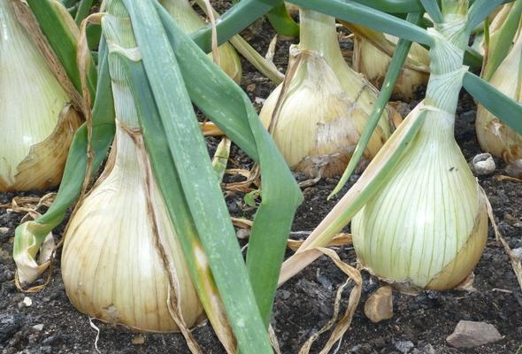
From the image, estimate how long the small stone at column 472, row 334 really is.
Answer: 0.035 meters
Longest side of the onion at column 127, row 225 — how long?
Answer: 0.212 meters
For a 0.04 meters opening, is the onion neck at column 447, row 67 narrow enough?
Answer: yes
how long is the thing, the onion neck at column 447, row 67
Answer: 0.086 meters
